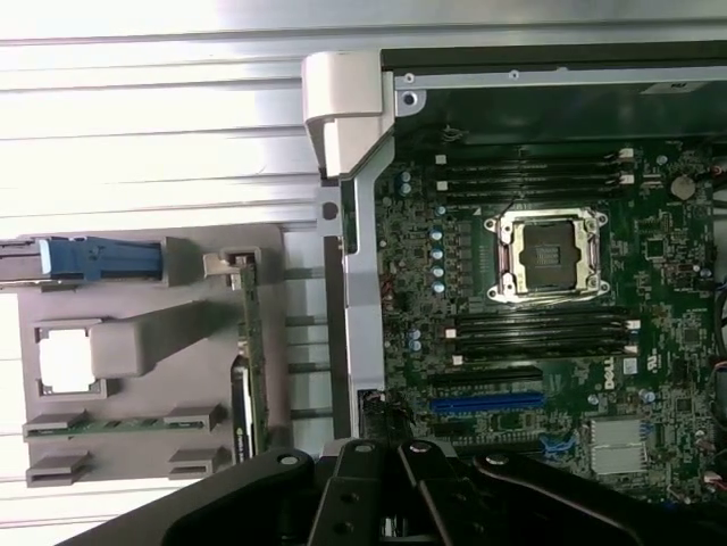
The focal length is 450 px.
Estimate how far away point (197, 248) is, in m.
0.368
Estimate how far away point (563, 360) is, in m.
0.365
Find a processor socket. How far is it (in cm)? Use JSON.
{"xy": [549, 255], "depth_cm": 35.9}
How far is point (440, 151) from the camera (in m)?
0.348
